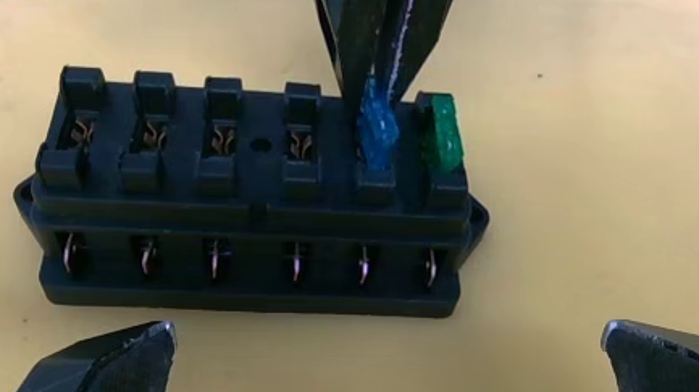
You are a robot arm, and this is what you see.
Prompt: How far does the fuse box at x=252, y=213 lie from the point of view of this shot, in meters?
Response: Roughly 0.127 m.

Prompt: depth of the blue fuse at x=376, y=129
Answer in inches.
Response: Roughly 4.9 in.

